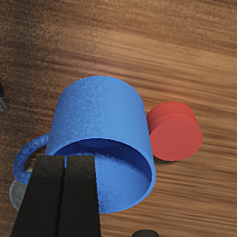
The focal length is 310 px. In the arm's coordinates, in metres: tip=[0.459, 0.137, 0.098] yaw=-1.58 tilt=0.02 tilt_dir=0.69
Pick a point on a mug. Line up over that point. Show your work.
Mug: pixel (101, 118)
Going straight down, the gripper lands at: (91, 0)
Error right in the image ≈ 0.010 m
Error up in the image ≈ -0.066 m
Image right, in the arm's axes = (cos(yaw), sin(yaw)) = (cos(-1.58), sin(-1.58)) = (-0.009, -1.000)
Image up, in the arm's axes = (-sin(yaw), cos(yaw)) = (1.000, -0.009)
Move = error right * image right + error up * image up = 0.010 * (-0.009, -1.000) + (-0.066) * (1.000, -0.009) = (-0.066, -0.009) m
New position = tip + move = (0.459, 0.137) + (-0.066, -0.009) = (0.393, 0.128) m
Length of the move = sqrt((-0.066)^2 + (-0.009)^2) = 0.067 m
Lined up already (within 0.02 m)? 0.067 >= 0.02, so no
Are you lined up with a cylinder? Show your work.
Cylinder: pixel (173, 131)
Going straight down, the gripper lands at: (91, 0)
Error right in the image ≈ 0.073 m
Error up in the image ≈ -0.106 m
Image right, in the arm's axes = (cos(yaw), sin(yaw)) = (cos(-1.58), sin(-1.58)) = (-0.009, -1.000)
Image up, in the arm's axes = (-sin(yaw), cos(yaw)) = (1.000, -0.009)
Move = error right * image right + error up * image up = 0.073 * (-0.009, -1.000) + (-0.106) * (1.000, -0.009) = (-0.107, -0.072) m
New position = tip + move = (0.459, 0.137) + (-0.107, -0.072) = (0.352, 0.065) m
Length of the move = sqrt((-0.107)^2 + (-0.072)^2) = 0.129 m
Lined up (within 0.02 m)? 0.129 >= 0.02, so no
